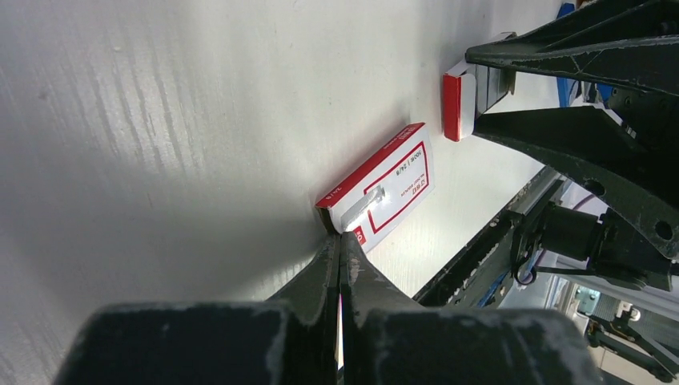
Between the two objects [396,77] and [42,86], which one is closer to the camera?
[42,86]

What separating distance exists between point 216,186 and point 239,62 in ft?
0.120

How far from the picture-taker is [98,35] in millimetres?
73

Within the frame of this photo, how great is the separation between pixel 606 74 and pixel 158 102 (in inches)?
6.42

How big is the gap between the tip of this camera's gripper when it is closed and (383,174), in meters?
0.033

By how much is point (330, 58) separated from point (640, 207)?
0.143 metres

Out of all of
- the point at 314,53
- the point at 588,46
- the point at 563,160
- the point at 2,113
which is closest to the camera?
the point at 2,113

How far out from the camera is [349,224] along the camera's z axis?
0.144 m

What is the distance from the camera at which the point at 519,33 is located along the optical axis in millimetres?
252

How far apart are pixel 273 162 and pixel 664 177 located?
0.161 meters

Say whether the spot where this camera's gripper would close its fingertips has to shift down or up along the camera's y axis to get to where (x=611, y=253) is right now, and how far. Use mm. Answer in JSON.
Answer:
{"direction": "down", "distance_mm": 50}

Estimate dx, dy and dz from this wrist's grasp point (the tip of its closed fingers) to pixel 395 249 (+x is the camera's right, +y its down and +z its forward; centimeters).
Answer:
(3.1, 1.4, 5.1)

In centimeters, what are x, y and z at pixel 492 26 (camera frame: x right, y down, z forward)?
(9.2, -10.5, 21.5)

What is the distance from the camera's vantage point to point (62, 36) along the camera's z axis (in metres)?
0.069

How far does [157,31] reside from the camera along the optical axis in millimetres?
81

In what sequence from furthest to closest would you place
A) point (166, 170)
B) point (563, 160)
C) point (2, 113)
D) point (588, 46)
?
point (563, 160) → point (588, 46) → point (166, 170) → point (2, 113)

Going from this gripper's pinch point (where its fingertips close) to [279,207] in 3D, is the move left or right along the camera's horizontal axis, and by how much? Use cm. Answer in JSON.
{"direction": "left", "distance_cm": 2.2}

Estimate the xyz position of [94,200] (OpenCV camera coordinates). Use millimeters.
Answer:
(-59, 2, 81)

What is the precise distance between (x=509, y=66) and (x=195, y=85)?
147mm

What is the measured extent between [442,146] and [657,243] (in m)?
0.109

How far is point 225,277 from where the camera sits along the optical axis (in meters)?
0.116

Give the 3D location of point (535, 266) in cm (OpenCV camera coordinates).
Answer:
(26.4, 10.1, 47.6)

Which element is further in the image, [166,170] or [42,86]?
[166,170]

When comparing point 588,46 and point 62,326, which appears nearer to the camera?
point 62,326

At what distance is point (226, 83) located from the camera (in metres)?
0.097

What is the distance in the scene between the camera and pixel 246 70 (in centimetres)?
10.1

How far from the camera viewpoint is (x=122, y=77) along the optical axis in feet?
0.257
